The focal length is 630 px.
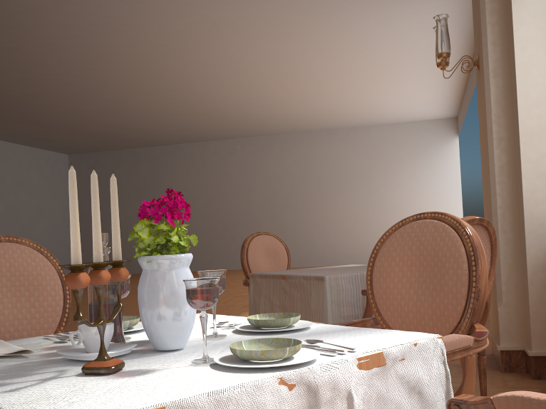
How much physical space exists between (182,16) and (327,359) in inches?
330

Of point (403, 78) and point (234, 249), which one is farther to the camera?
point (234, 249)

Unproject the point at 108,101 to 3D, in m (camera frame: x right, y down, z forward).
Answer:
(-3.52, -2.20, 13.54)

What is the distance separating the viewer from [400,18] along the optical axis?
943 centimetres

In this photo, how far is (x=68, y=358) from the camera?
1085 millimetres

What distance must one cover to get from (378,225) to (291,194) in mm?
2701

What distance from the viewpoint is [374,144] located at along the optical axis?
60.3ft

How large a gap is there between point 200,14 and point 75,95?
16.6ft

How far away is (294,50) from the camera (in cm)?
1067

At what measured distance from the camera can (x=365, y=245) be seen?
18.3 meters

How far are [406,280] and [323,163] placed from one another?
1695 centimetres

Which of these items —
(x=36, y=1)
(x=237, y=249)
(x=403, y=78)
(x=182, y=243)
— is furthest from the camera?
(x=237, y=249)

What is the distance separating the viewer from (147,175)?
20.0m

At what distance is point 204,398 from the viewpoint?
81cm

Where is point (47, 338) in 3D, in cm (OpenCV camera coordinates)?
(-51, 30, 140)

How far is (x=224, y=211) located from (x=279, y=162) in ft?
7.48

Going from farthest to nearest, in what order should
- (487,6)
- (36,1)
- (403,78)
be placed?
(403,78) → (36,1) → (487,6)

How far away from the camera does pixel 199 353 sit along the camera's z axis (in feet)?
3.66

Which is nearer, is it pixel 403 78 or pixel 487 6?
pixel 487 6

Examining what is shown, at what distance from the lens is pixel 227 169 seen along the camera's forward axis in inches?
763

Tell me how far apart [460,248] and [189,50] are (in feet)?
30.2

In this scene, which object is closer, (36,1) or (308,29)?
(36,1)

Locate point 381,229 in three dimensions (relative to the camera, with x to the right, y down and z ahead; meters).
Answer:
(3.12, 0.71, 18.22)
